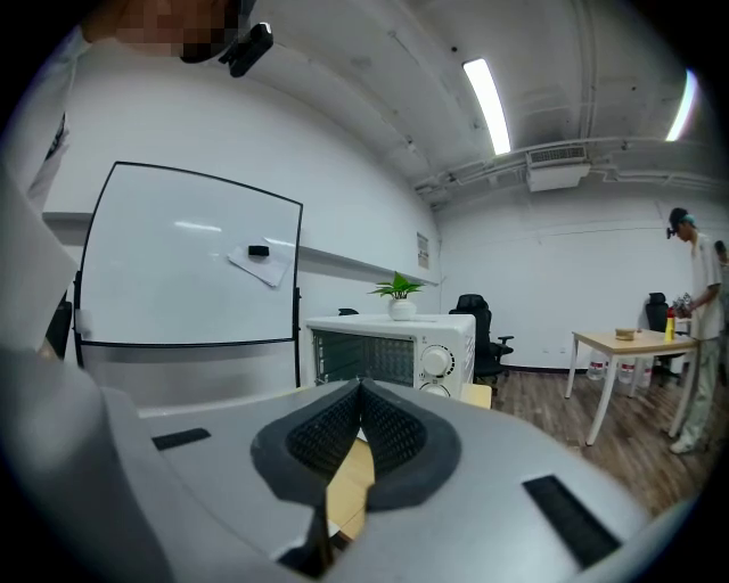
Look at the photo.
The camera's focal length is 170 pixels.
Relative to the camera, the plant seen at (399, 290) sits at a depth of 13.5 in.
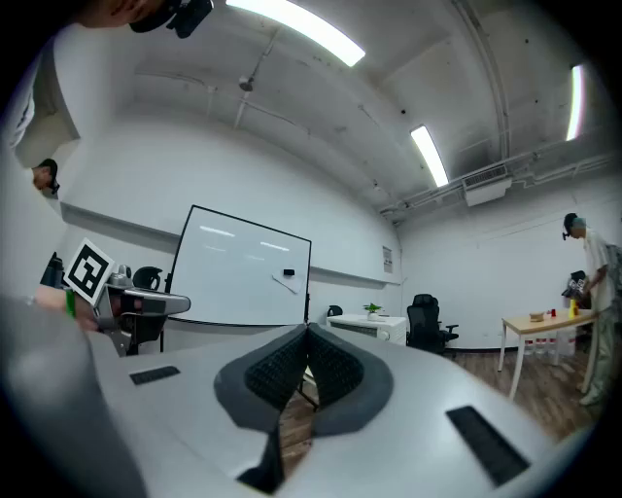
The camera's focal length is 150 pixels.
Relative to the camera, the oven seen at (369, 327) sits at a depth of 25.7 in.
